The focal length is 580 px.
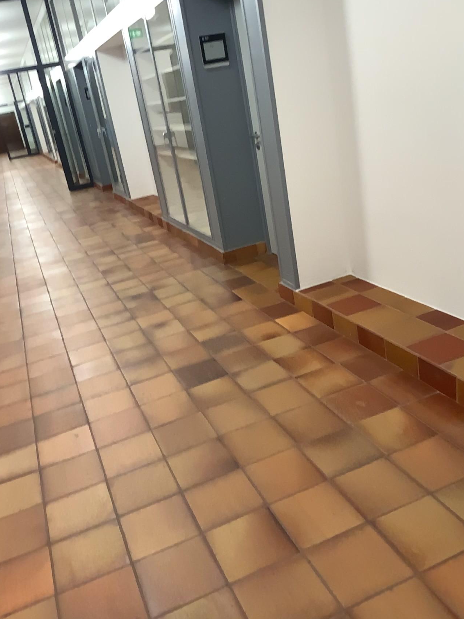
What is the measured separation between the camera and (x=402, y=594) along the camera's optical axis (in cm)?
164

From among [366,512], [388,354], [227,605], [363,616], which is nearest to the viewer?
[363,616]

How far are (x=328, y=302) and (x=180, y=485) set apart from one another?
1.64 m

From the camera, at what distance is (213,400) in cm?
283

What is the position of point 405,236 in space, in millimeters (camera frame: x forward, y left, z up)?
(3183, -952, 401)

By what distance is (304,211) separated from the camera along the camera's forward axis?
3.63 m

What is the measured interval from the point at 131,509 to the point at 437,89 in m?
2.22

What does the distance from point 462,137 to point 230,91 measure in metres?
2.50

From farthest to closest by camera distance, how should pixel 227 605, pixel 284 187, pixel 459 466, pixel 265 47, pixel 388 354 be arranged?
1. pixel 284 187
2. pixel 265 47
3. pixel 388 354
4. pixel 459 466
5. pixel 227 605

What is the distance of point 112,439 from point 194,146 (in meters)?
2.82

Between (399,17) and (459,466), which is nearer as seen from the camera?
(459,466)

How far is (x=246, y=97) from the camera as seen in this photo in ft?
15.0

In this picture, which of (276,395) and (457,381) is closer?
(457,381)

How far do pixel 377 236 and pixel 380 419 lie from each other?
1.37 meters

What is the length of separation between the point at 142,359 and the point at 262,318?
796mm

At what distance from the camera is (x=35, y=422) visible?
9.68ft

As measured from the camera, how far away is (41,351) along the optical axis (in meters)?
3.85

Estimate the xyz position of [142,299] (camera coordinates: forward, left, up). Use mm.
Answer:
(4443, 683, 77)

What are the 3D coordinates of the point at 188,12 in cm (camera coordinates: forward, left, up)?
(439, 33, 227)

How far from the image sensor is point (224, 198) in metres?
4.86

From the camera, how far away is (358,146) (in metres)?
3.35

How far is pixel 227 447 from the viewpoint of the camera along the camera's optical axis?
2454mm

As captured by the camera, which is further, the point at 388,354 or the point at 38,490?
the point at 388,354
